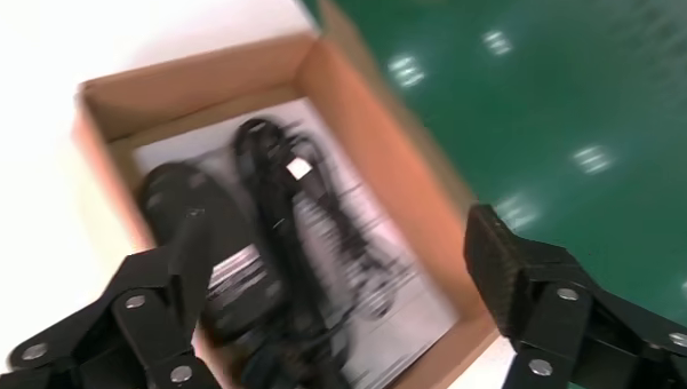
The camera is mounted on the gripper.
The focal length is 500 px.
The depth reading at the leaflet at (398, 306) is 0.345 metres.
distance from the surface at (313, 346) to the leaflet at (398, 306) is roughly 0.082 metres
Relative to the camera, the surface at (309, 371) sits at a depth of 0.277 metres.
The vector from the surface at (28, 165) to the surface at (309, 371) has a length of 0.198 metres.
